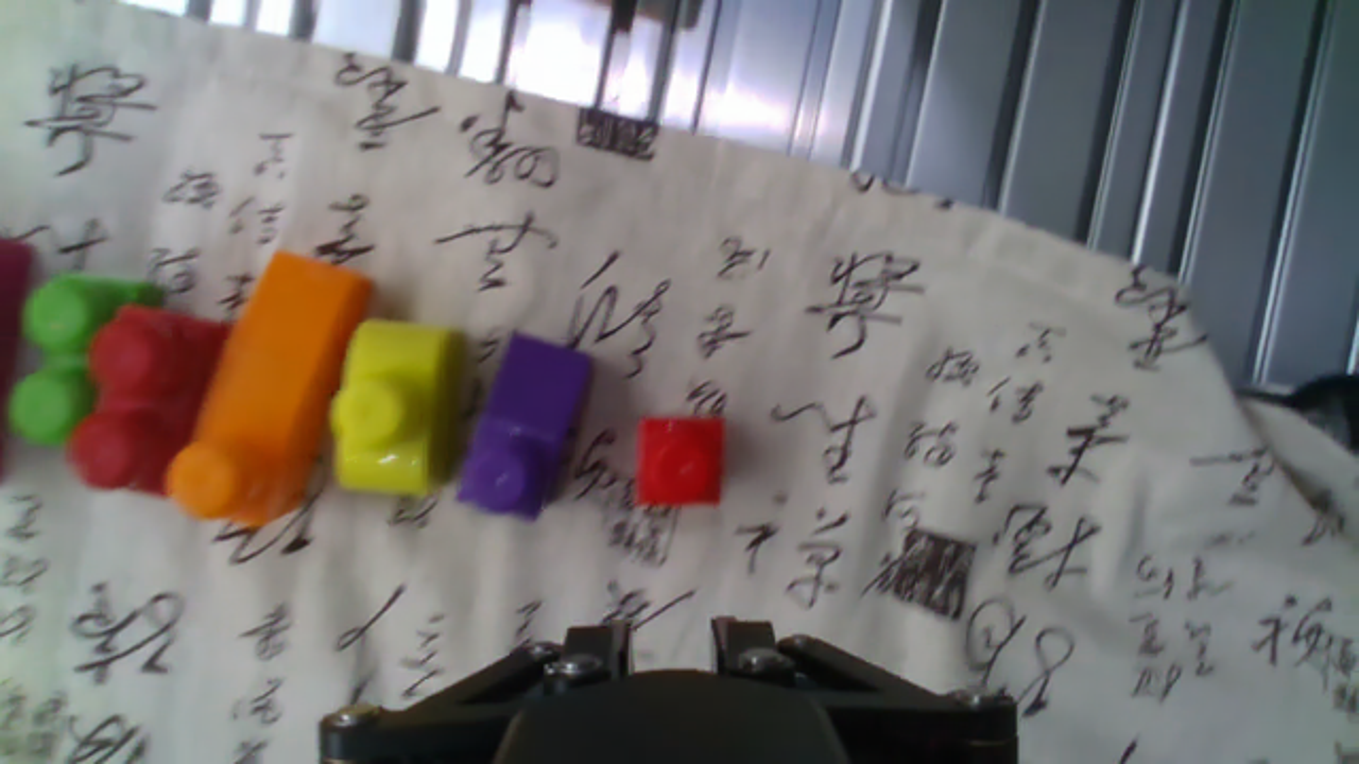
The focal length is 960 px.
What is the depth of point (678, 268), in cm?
37.7
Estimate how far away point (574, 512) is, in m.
0.377
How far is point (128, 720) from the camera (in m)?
0.369
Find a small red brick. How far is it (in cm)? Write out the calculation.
Location: (682, 459)
Opposite edges: (680, 417), (680, 506)
Apparent size = 506 - 417 = 89 px
True size ≈ 3.1 cm
Depth = focal length * true size / apparent size = 960 * 3.1 / 89 = 33.4 cm
